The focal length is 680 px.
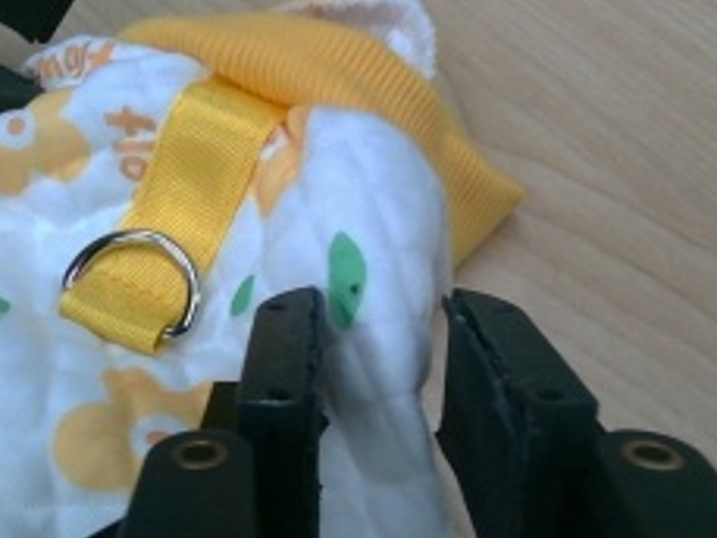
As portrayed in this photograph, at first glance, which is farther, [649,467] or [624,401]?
[624,401]

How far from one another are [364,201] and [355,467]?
4.0cm

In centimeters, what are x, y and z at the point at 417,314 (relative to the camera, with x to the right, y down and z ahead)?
(0.7, 0.6, 8.7)

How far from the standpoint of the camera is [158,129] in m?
0.123

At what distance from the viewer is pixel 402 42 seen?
14.1 centimetres

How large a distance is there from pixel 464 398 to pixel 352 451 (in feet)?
0.053

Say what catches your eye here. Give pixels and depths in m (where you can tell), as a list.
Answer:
- D-ring (136, 276)
- quilted cloth (383, 383): 0.083 m

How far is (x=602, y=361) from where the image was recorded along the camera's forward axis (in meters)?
0.144

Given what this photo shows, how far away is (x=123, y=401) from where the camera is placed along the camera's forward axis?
9.0cm

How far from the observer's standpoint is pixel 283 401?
0.068 metres

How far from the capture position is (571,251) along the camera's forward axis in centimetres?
15.7

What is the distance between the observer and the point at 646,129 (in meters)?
0.172

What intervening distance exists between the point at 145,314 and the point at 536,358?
5.7 cm

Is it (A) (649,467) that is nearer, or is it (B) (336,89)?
(A) (649,467)

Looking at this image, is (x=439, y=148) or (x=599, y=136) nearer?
(x=439, y=148)

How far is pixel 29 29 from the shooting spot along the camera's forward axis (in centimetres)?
17.2

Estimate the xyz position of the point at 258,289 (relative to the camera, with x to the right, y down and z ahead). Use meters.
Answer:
(-0.015, 0.003, 0.099)

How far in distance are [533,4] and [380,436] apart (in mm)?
151
